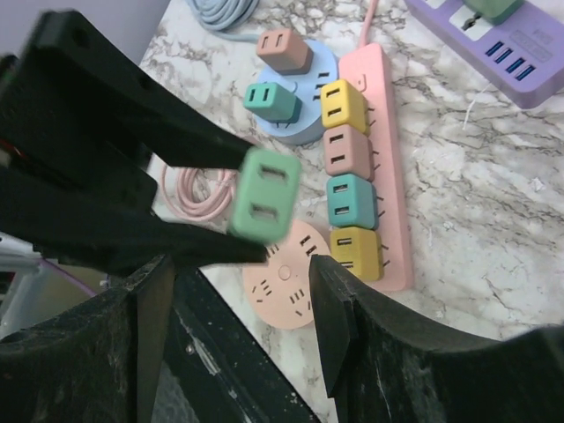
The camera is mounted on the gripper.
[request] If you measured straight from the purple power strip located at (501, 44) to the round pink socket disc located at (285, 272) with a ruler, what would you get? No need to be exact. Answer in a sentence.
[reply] Measured in 3D, the distance from the purple power strip located at (501, 44) to the round pink socket disc located at (285, 272) is 10 inches.
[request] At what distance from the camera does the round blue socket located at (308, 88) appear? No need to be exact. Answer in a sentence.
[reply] The range from the camera to the round blue socket located at (308, 88) is 16 inches.
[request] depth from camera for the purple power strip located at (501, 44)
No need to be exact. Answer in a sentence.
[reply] The distance from the camera to the purple power strip located at (501, 44) is 12 inches.
